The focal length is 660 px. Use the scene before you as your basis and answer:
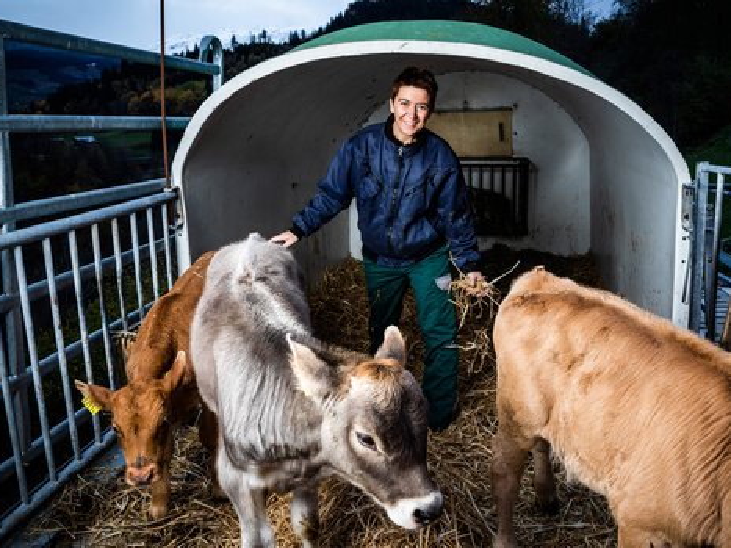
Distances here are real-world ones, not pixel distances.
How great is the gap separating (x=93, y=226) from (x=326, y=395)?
2.32 metres

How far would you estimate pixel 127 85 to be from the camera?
10.9 metres

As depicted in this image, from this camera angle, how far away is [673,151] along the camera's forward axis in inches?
174

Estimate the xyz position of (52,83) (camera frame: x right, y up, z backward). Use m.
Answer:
(-4.63, 2.82, -10.07)

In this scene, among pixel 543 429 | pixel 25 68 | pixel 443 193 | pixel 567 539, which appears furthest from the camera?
pixel 25 68

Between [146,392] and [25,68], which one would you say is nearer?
[146,392]

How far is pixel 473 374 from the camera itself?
5701mm

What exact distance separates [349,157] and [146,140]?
4.67 meters

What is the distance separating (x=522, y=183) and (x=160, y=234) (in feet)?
15.7

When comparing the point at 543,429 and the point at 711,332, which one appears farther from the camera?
the point at 711,332

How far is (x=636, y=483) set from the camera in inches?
99.4

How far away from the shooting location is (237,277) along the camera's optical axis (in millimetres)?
3647

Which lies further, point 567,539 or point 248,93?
point 248,93

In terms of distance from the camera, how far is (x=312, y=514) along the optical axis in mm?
3501

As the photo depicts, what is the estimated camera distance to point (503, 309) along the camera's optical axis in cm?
351

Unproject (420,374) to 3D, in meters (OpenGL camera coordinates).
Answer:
(0.49, -0.90, -5.81)

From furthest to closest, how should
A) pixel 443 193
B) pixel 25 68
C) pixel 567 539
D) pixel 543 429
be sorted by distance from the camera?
pixel 25 68, pixel 443 193, pixel 567 539, pixel 543 429

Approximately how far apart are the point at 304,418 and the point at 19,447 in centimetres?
193

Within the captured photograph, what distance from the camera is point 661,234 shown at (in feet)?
16.5

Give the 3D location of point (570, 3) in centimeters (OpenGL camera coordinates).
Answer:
(940, 1239, -2949)

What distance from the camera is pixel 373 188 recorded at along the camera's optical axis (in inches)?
185

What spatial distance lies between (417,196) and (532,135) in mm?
4725

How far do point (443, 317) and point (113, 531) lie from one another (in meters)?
2.48
